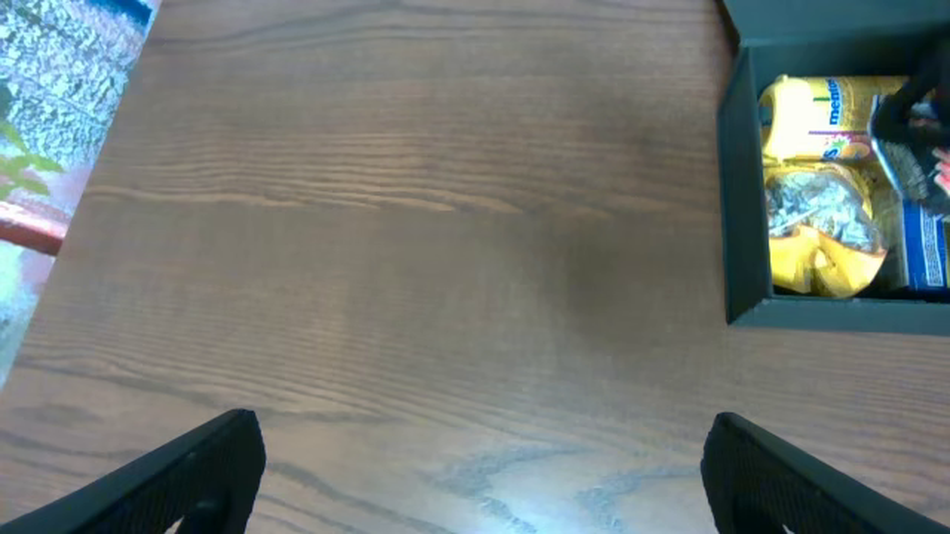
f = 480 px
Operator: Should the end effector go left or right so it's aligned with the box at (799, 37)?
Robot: Right.
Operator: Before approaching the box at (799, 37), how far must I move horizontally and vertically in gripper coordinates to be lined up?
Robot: Right 8.4 in, up 2.7 in.
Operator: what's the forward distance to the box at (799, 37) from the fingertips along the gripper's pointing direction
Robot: Around 11.2 in.
